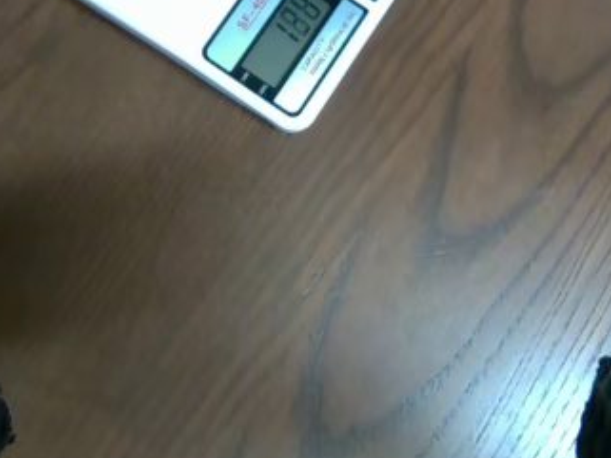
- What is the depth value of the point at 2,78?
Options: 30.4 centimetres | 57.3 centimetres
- 30.4 centimetres
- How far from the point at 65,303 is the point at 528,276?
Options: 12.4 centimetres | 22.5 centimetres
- 22.5 centimetres
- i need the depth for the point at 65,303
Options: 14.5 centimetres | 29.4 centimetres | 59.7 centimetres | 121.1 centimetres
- 29.4 centimetres
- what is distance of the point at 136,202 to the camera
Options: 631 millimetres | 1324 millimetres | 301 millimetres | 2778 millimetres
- 301 millimetres
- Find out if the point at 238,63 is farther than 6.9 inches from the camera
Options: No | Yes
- Yes
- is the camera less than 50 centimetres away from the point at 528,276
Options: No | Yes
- Yes
